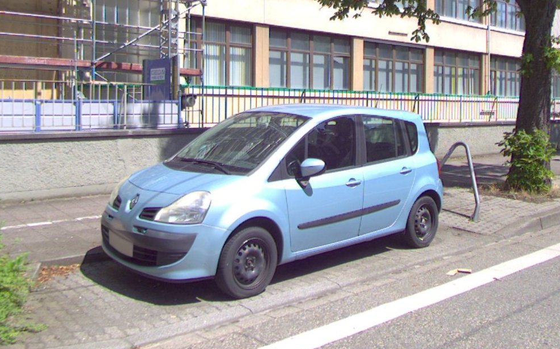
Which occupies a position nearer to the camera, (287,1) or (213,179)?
(213,179)

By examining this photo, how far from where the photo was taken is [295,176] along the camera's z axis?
5098 mm

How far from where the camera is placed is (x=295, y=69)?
23940 mm

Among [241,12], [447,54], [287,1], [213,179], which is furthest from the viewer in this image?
[447,54]

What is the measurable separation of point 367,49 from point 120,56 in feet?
49.8

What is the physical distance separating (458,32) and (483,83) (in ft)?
13.2

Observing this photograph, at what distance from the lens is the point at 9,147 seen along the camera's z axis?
7751 millimetres

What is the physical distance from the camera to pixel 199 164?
5.18 meters

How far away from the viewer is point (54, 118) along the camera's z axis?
8.23 metres

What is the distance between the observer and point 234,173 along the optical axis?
4937 millimetres

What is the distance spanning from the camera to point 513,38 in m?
35.3

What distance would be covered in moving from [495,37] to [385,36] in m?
10.7

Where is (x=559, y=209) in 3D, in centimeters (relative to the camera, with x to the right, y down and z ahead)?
(399, 46, 822)

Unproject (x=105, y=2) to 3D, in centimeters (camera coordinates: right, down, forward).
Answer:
(-540, -510, 1679)

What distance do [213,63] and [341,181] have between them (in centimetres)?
1665

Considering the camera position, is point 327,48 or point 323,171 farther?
point 327,48

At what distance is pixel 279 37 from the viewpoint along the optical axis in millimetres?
23194

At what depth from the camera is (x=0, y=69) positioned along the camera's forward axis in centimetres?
1309

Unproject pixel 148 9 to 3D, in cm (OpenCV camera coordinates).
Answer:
(-366, -442, 1521)

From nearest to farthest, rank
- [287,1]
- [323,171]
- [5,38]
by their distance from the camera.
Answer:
[323,171] < [5,38] < [287,1]

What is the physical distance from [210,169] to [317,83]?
806 inches

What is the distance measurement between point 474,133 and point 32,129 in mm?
11470
